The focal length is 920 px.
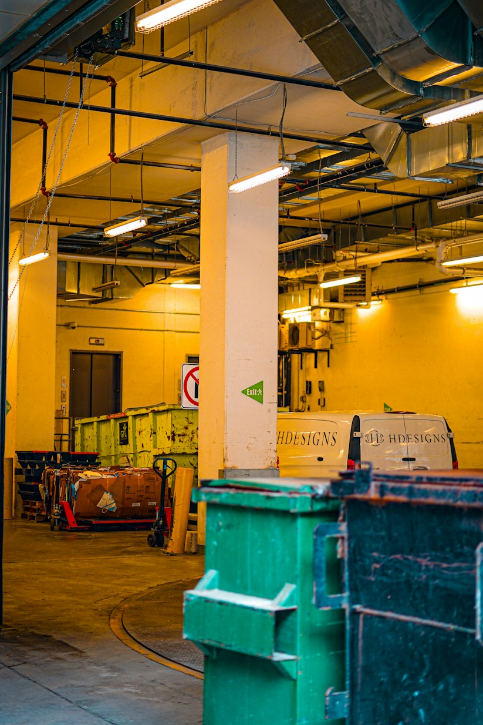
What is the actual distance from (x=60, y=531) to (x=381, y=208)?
10025 millimetres

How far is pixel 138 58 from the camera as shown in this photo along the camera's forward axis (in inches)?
420

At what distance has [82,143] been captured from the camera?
584 inches

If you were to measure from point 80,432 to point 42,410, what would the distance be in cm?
194

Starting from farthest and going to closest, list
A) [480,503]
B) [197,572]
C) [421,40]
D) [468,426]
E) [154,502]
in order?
[468,426]
[154,502]
[197,572]
[421,40]
[480,503]

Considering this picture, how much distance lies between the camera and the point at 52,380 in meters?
18.6

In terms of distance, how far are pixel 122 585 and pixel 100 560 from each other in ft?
6.75

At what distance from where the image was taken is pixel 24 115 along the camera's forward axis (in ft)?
50.0

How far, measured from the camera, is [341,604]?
394cm

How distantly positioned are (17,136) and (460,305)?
10.5 meters

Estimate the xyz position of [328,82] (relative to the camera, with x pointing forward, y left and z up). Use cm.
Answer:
(1072, -102, 327)

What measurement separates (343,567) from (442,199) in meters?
15.3

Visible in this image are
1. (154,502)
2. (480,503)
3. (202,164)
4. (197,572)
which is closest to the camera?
(480,503)

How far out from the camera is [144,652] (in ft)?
23.3

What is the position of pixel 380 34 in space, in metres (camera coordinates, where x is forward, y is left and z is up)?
(7.98, -1.21, 2.86)

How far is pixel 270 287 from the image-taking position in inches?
497

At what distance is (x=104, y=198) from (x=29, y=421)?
475cm

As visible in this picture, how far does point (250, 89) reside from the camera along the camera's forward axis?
434 inches

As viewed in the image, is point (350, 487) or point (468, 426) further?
point (468, 426)

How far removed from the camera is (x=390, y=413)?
11841 mm

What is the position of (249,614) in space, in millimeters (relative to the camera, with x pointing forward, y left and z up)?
(3995, -33, -1087)

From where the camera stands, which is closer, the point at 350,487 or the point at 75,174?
the point at 350,487
